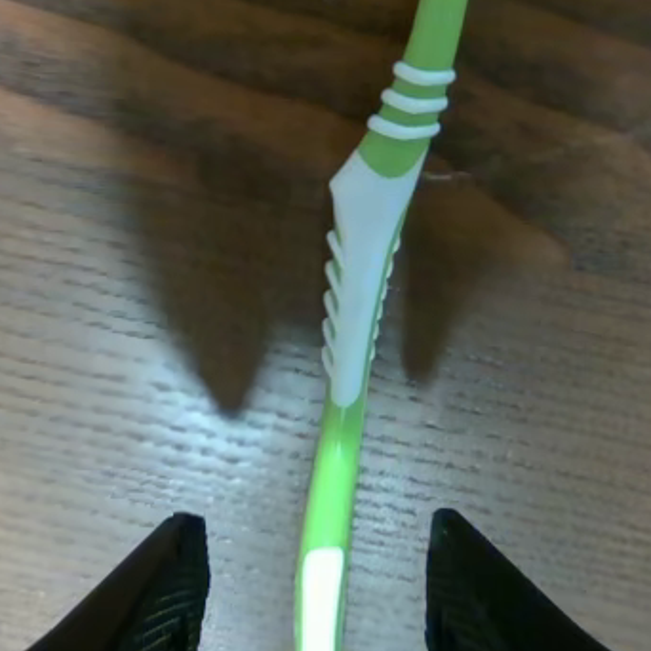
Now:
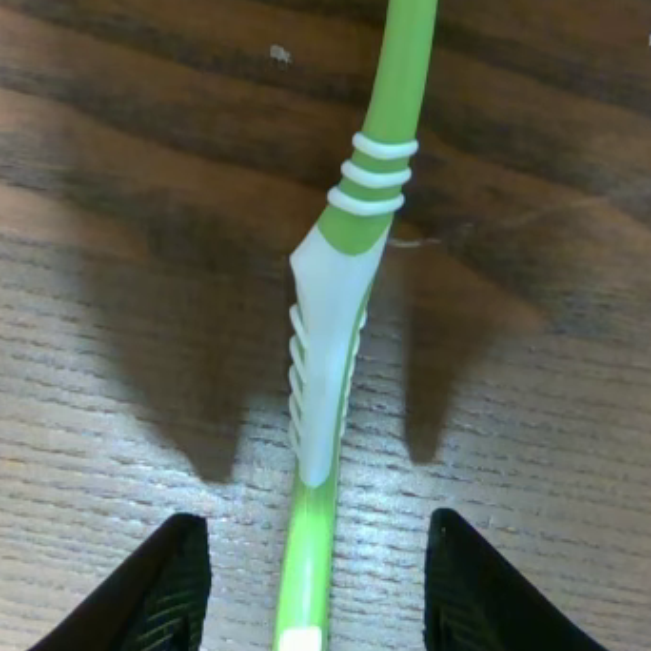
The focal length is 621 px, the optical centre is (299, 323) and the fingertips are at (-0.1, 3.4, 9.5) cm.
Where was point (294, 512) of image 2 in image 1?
[322, 441]
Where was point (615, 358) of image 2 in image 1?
[634, 296]
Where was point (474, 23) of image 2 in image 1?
out of view
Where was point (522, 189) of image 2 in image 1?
[550, 125]
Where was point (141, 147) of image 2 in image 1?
[192, 76]
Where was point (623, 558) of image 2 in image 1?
[634, 497]
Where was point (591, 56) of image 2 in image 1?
out of view
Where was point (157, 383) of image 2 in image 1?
[194, 310]
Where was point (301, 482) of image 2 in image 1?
[332, 404]
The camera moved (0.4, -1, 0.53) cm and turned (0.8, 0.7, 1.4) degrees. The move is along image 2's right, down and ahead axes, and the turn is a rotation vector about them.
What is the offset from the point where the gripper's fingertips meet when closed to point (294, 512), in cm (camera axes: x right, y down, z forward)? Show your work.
Same point in image 1: (322, 441)
Lens distortion: small
Corrected for the turn = (322, 441) rotated by (-0.8, -0.7, -1.4) degrees = (317, 449)
Parallax in y = 449 − 512 = -63 px
Pixels from centre = 449 − 323 = 126 px
Depth = (focal length × move down − pixels from centre × move ahead) ÷ parallax = (621 × (-1) − 126 × 0.53) ÷ (-63) = (-621 − 66.78) ÷ (-63) = -687.78 ÷ (-63) = 10.9 cm
Right of the camera = (x − centre x) × depth ÷ focal length = (294 − 299) × 10.9 ÷ 621 = -0.1 cm
Down from the camera = (y − centre y) × depth ÷ focal length = (512 − 323) × 10.9 ÷ 621 = 3.3 cm
From the fingertips = (right, down, depth) − fingertips = (-0.1, 3.3, 10.9) − (-0.1, 3.4, 9.5) = (0.0, -0.1, 1.4) cm
If I closed now, would that point be between the fingertips? maybe
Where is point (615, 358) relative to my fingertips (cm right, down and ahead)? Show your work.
Same point in image 1: (634, 296)
Lens distortion: small
Corrected for the turn = (634, 296) rotated by (-0.8, -0.7, -1.4) degrees = (623, 297)
Parallax in y = 297 − 358 = -61 px
Pixels from centre = 297 − 323 = -26 px
Depth = (focal length × move down − pixels from centre × move ahead) ÷ parallax = (621 × (-1) − (-26) × 0.53) ÷ (-61) = (-621 − (-13.78)) ÷ (-61) = -607.22 ÷ (-61) = 10.0 cm
Right of the camera = (x − centre x) × depth ÷ focal length = (615 − 299) × 10.0 ÷ 621 = 5.1 cm
Down from the camera = (y − centre y) × depth ÷ focal length = (358 − 323) × 10.0 ÷ 621 = 0.6 cm
From the fingertips = (right, down, depth) − fingertips = (5.1, 0.6, 10.0) − (-0.1, 3.4, 9.5) = (5.2, -2.8, 0.5) cm
If I closed now, would that point be between the fingertips? no
